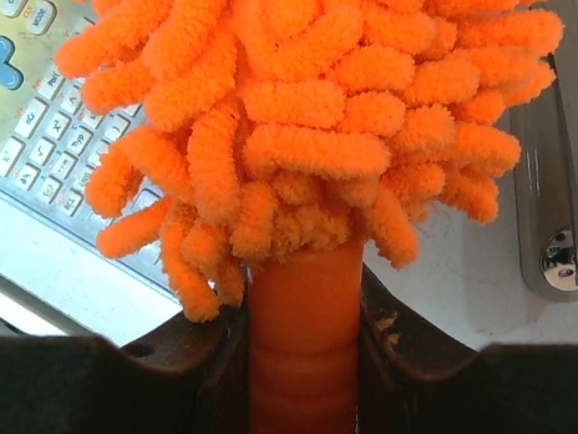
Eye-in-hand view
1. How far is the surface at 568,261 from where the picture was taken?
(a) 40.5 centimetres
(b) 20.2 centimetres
b
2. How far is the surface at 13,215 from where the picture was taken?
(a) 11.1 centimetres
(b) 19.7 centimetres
b
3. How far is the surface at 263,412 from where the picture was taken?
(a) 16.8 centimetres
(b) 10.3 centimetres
b
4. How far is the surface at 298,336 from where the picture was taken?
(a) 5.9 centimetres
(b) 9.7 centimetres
b
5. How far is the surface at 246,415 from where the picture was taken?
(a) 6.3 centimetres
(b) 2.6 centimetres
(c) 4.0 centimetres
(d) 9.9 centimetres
d
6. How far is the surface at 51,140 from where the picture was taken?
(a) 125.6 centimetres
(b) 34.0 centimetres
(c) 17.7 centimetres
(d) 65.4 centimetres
c
